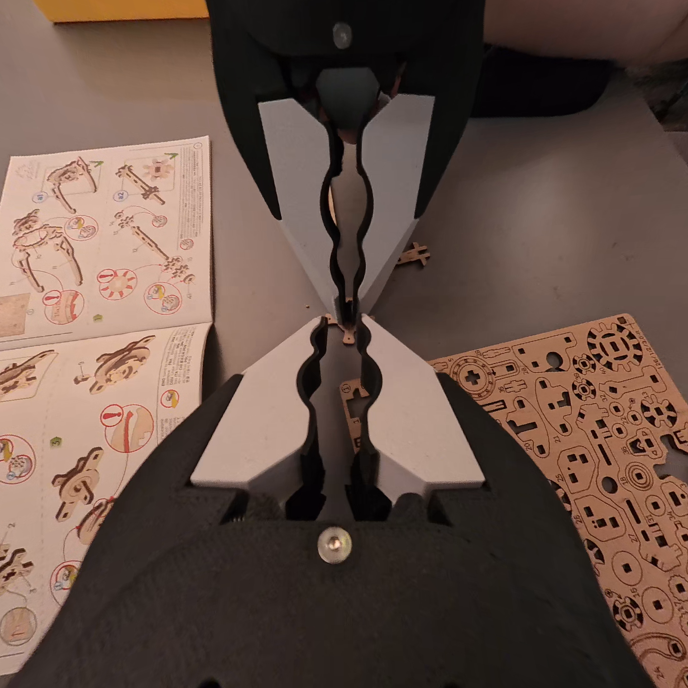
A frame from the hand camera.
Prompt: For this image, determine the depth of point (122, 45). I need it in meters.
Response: About 0.253 meters.

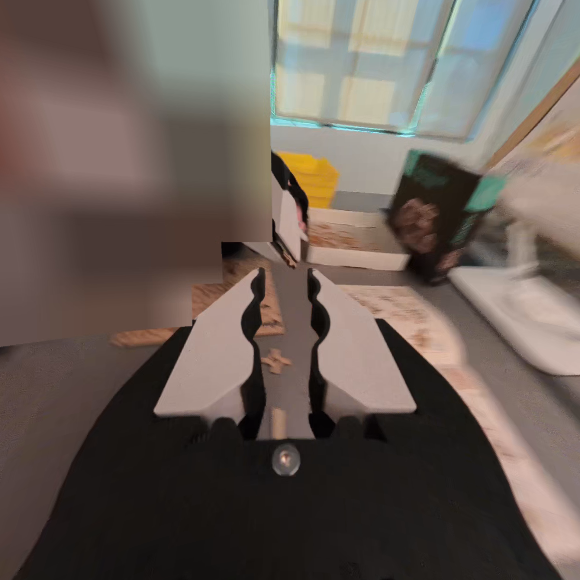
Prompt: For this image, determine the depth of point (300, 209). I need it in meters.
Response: About 0.271 meters.

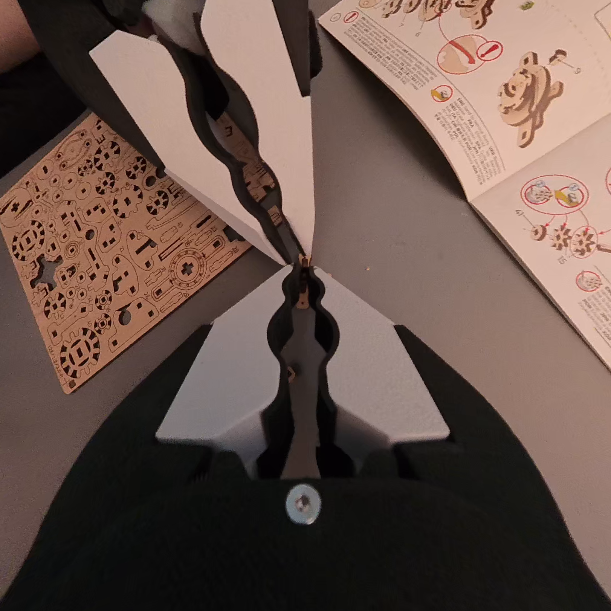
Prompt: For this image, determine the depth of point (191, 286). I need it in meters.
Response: About 0.174 meters.

